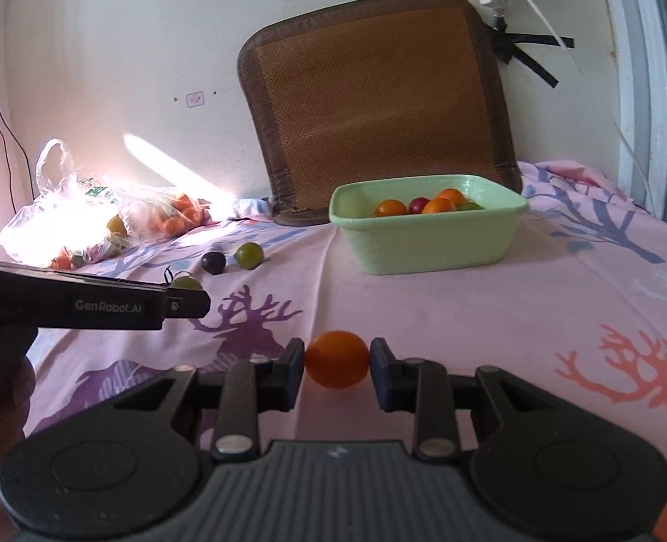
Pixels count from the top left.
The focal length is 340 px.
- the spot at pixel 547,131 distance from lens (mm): 455
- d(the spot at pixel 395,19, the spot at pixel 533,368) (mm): 483
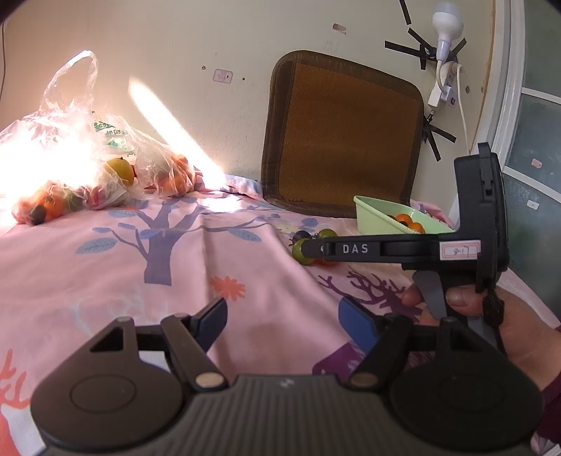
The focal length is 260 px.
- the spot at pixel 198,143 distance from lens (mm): 450
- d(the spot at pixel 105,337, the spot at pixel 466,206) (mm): 208
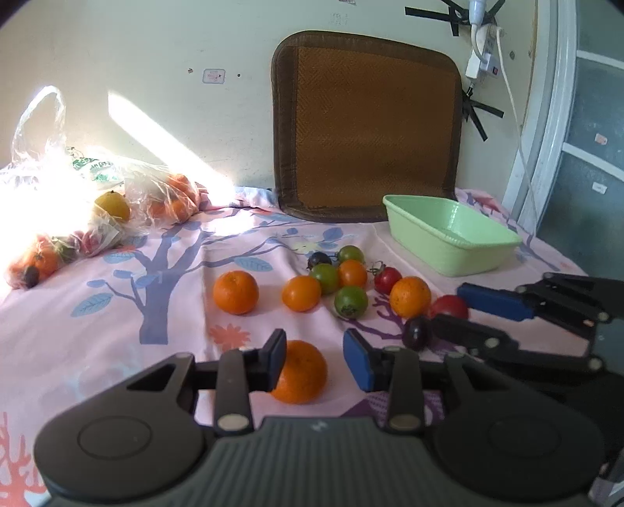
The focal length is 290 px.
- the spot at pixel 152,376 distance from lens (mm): 76
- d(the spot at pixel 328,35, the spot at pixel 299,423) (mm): 512
